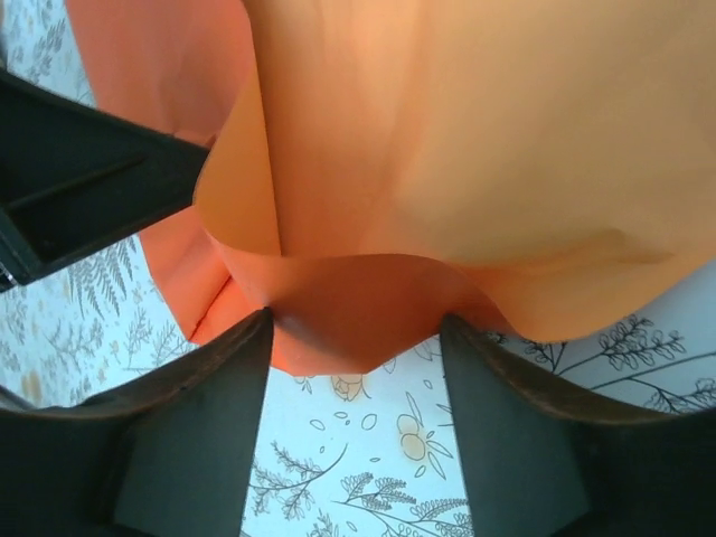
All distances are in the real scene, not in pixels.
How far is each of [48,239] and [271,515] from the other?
167 mm

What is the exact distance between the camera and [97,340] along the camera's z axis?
35.3 centimetres

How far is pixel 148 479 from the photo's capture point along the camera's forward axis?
2.58 inches

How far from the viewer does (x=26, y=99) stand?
0.479 ft

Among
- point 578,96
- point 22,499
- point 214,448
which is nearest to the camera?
point 22,499

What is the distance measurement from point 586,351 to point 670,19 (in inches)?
3.46

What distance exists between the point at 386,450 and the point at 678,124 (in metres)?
0.143

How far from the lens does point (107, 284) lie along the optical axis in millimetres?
333

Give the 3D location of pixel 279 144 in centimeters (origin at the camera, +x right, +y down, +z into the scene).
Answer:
(-3.5, -5.3, 19.0)

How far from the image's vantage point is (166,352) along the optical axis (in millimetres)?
282

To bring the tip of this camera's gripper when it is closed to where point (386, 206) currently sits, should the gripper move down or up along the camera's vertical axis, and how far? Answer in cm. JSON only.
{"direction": "up", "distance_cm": 4.2}

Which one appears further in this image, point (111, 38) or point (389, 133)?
point (111, 38)

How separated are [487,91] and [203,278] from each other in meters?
0.164

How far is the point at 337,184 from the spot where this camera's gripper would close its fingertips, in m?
0.060

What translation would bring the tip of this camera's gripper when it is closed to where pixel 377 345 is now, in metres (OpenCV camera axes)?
(0.008, 0.007, -0.001)

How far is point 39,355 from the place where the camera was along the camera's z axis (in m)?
0.458

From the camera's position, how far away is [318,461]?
198 mm

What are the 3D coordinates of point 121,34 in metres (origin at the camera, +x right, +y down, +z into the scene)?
(-0.152, -0.148, 0.277)

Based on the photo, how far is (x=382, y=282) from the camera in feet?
0.422

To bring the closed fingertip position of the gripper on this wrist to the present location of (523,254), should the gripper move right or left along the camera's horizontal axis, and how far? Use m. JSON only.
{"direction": "right", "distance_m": 0.051}

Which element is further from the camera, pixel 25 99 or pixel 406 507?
pixel 406 507

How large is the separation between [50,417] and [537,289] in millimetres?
120

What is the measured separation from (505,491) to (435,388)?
71mm

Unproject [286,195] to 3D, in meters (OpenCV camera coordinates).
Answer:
(-0.032, -0.031, 0.192)

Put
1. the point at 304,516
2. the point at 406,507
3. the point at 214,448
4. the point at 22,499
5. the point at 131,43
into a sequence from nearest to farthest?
1. the point at 22,499
2. the point at 214,448
3. the point at 406,507
4. the point at 304,516
5. the point at 131,43

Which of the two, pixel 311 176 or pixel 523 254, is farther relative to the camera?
pixel 311 176

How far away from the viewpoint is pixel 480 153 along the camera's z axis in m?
0.141
